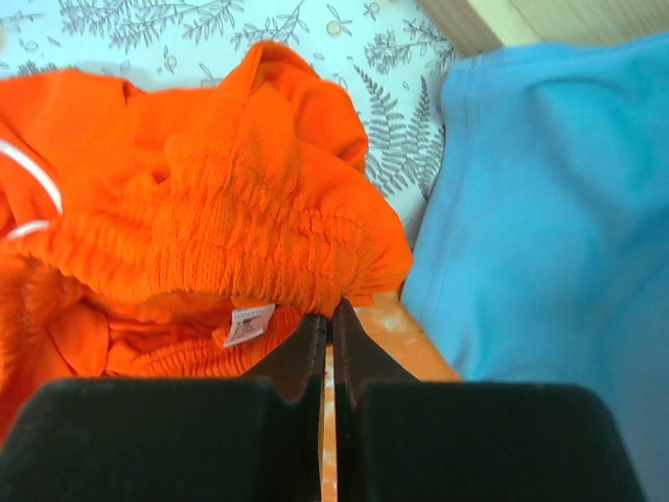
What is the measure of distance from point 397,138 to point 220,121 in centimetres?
15.8

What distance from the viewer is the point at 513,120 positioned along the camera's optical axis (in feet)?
0.763

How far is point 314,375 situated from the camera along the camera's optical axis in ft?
0.261

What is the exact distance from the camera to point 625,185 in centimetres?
21.7

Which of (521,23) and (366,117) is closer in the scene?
(521,23)

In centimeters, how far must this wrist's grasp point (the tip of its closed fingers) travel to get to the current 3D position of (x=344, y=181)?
4.7

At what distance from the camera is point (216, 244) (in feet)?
0.415

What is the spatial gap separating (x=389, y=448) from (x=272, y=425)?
0.014 meters

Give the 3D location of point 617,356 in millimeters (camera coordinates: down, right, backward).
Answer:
(48, 134, -192)

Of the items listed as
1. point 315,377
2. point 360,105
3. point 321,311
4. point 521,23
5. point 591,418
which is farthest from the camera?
point 360,105

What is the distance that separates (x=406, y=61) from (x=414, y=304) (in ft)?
0.501

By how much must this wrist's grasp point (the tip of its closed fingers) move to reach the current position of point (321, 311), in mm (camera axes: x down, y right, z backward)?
(-2, -3, 24)

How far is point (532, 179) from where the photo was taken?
0.243 m

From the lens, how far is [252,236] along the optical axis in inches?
5.09

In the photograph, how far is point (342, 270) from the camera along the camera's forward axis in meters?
0.137

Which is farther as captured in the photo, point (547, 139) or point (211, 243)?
point (547, 139)

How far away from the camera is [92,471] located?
0.098ft

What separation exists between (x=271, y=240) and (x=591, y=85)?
0.619 feet

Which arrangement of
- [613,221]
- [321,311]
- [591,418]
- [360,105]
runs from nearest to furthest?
[591,418] < [321,311] < [613,221] < [360,105]

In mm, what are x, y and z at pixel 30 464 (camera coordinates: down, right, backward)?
(15, -23, -30)

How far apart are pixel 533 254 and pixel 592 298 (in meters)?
0.040

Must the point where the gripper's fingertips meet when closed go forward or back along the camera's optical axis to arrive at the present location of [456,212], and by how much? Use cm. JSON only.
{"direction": "forward", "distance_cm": 10.3}

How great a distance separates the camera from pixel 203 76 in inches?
10.28

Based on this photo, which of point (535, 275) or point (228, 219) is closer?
point (228, 219)

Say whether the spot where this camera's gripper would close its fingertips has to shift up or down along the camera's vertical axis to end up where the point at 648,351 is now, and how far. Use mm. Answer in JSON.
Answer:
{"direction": "down", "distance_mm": 22}

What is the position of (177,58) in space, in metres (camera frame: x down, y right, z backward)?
(-0.126, -0.100, -0.259)

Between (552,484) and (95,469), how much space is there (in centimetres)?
3.3
